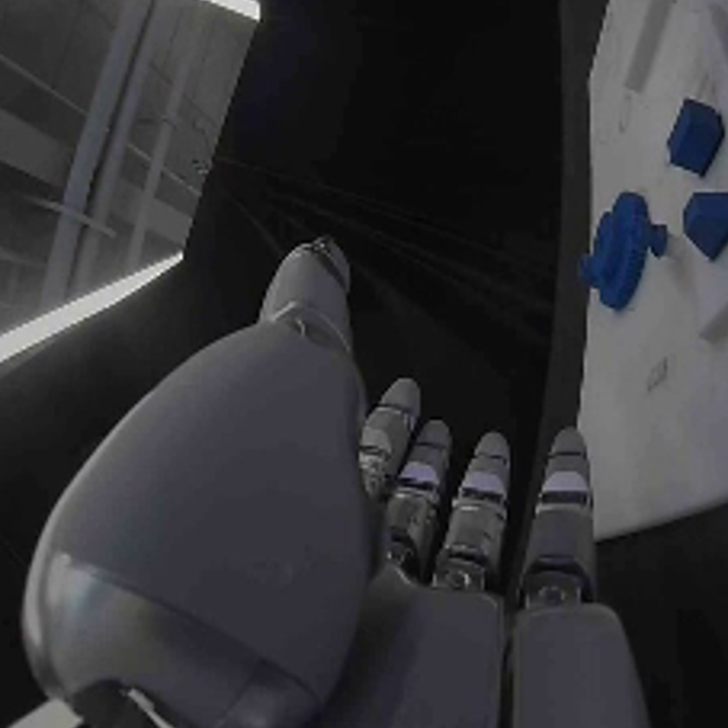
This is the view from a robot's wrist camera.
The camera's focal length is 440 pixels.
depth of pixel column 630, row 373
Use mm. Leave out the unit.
215
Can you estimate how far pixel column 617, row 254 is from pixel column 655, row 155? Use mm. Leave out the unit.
51
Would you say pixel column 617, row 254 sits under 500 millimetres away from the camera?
yes
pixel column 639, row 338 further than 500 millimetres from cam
no
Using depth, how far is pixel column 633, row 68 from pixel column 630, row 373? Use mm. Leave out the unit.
152
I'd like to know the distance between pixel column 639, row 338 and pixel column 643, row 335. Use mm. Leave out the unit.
3
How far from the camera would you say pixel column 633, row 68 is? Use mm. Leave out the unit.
225
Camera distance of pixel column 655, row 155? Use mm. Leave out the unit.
208
